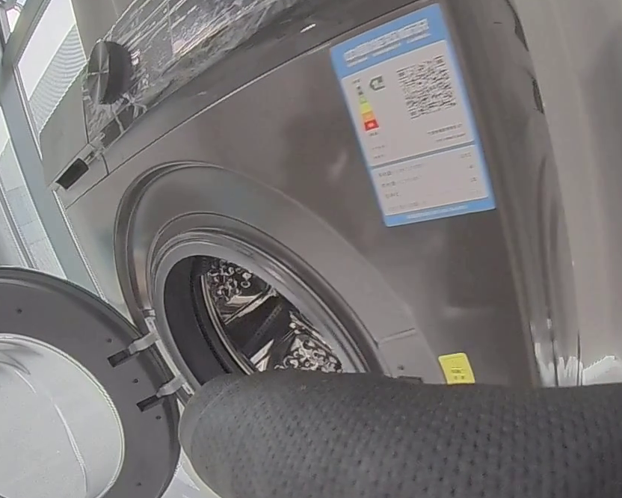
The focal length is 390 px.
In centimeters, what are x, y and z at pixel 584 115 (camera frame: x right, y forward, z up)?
(51.2, 60.1, 26.0)

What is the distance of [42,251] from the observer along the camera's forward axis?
2824mm

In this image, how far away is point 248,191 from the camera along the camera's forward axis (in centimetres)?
30.5

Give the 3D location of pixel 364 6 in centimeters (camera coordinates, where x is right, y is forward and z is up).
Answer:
(2.6, 18.9, 13.2)

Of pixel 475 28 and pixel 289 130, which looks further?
pixel 289 130

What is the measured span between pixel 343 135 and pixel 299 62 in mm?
53

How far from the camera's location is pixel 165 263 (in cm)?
42.8

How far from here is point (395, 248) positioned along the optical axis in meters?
0.241

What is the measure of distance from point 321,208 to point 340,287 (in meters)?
0.066

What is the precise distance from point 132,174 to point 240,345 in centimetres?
35.9

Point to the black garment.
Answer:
(456, 491)

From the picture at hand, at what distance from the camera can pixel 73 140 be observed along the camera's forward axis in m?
0.431

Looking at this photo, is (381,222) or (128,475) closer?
(381,222)

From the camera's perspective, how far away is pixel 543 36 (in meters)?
0.568

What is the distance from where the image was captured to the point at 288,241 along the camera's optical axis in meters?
0.307

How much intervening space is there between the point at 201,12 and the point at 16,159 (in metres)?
3.106

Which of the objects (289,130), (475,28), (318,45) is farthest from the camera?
(289,130)

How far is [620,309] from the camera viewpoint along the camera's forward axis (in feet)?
2.212
